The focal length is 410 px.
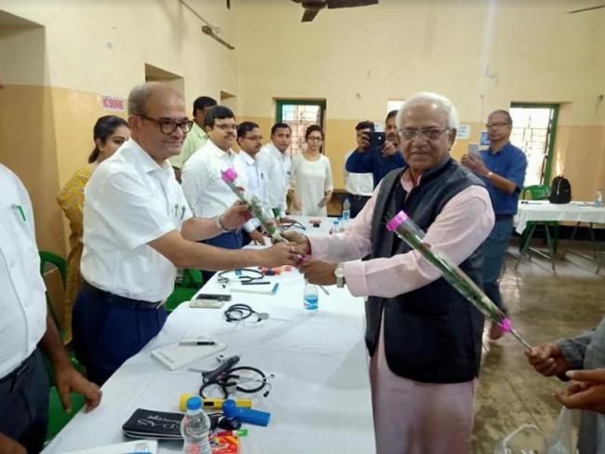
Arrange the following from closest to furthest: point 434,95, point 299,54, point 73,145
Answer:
point 434,95, point 73,145, point 299,54

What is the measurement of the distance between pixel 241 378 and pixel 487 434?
5.67 feet

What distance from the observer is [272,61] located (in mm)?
6758

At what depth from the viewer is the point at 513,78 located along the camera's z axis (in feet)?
21.2

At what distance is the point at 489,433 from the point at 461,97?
219 inches

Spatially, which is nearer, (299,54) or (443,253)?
(443,253)

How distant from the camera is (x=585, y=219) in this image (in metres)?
5.01

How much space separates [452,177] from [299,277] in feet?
3.88

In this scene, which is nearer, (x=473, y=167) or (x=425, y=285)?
(x=425, y=285)

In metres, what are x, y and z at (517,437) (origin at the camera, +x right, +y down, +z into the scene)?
(0.78, 0.77, 1.49)

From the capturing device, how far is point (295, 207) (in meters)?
4.98

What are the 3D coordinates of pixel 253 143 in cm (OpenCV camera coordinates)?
(-49, -84, 412)

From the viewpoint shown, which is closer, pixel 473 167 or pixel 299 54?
pixel 473 167

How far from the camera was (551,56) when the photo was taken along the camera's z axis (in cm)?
636

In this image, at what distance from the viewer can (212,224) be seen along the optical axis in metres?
1.97

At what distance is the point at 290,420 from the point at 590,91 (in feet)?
24.4

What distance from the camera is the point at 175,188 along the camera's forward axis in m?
1.78

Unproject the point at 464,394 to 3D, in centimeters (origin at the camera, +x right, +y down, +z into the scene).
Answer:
(59, 62, 150)

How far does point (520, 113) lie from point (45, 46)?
22.4 ft

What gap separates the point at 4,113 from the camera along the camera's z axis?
8.85ft

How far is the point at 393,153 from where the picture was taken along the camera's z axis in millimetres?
3107

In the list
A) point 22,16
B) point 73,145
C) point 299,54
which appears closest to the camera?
point 22,16

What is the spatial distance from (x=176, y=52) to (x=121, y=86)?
48.9 inches
